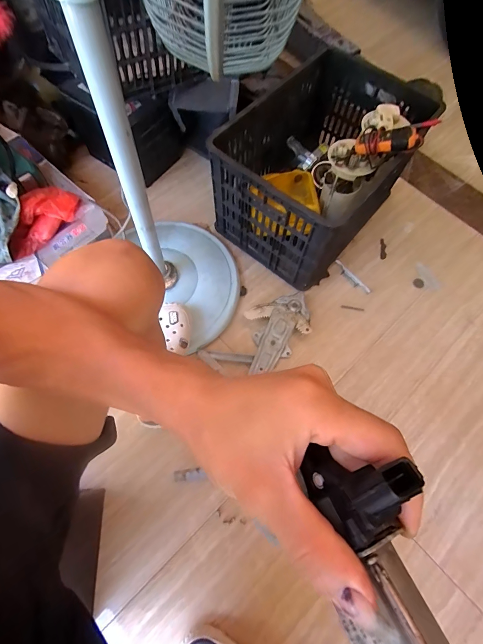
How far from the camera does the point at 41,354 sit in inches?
8.67

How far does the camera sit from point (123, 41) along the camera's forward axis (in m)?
0.660

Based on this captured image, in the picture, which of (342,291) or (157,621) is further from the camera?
(342,291)

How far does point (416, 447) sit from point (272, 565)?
1.275 feet

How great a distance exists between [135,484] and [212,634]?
0.957 ft

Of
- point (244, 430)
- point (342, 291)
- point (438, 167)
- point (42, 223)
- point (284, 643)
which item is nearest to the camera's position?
point (244, 430)

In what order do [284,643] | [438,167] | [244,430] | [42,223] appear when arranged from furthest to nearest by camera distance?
[438,167], [42,223], [284,643], [244,430]

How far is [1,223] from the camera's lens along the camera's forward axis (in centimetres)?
68.4

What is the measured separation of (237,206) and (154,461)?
23.45 inches

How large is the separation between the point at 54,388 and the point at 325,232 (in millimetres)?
533

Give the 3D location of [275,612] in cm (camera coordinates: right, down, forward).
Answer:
(6.3, 53.6, 59.6)

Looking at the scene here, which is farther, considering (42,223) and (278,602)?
(42,223)

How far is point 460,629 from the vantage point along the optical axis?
58.7cm

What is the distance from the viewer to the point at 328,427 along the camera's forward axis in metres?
0.147

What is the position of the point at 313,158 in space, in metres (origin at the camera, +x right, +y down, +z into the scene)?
(0.203, -0.462, 0.915)

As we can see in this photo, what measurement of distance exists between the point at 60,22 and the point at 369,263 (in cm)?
87.7

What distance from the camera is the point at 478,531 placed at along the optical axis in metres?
0.644

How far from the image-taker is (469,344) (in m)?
0.807

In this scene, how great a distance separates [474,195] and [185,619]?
1.292m

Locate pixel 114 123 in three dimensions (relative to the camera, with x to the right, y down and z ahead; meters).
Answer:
(-0.167, -0.261, 0.425)

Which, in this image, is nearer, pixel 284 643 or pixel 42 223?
pixel 284 643

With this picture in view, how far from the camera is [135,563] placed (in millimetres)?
621

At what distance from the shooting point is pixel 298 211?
62.2 cm
